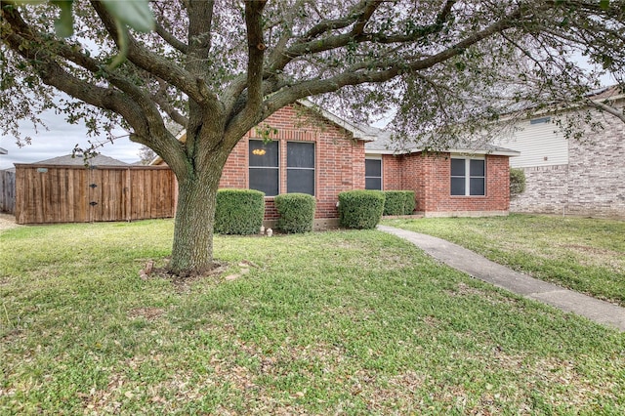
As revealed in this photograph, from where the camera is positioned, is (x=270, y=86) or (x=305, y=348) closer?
(x=305, y=348)

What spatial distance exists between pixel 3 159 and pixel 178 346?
57.7 feet

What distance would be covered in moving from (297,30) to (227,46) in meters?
1.24

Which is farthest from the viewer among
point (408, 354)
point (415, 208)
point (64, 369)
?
point (415, 208)

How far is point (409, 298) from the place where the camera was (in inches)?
195

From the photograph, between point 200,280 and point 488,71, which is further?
point 488,71

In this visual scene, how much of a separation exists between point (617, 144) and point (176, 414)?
61.2 ft

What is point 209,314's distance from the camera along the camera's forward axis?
4.02m

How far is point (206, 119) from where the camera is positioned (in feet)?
16.3

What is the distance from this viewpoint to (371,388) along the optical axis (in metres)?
2.91

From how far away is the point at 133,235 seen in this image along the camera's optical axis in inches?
366

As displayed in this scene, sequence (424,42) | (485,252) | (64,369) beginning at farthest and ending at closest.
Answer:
(485,252) > (424,42) > (64,369)

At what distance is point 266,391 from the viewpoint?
2.79m

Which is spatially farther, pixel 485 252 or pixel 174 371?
pixel 485 252

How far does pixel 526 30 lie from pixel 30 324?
657 cm

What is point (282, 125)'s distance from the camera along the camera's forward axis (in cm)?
1098

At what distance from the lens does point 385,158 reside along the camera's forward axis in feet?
53.9

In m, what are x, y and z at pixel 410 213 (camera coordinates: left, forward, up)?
(-4.13, 15.77, -0.23)

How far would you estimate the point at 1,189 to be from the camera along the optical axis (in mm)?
15539

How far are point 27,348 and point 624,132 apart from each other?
63.2ft

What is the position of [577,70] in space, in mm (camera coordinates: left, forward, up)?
(-4060, 5738, 2101)

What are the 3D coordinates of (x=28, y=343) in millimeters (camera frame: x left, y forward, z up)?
(2481, 3277, -1183)

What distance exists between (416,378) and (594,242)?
9.04 meters
